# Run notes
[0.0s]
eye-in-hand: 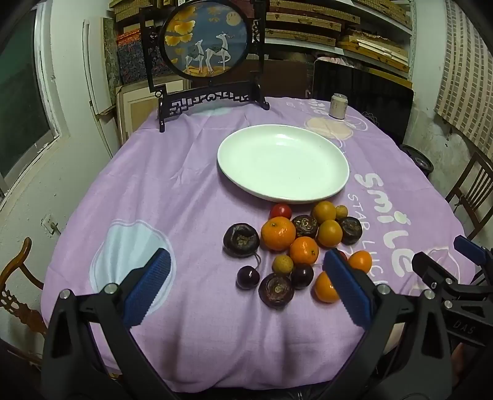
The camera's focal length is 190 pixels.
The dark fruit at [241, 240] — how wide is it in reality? 1.7 inches
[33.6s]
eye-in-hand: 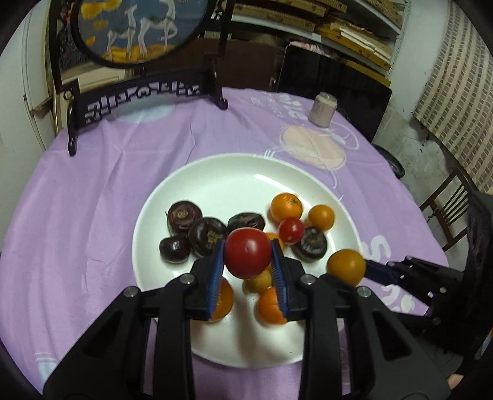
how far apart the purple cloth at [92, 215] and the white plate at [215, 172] 7.1 inches
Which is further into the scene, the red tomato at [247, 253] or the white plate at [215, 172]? The white plate
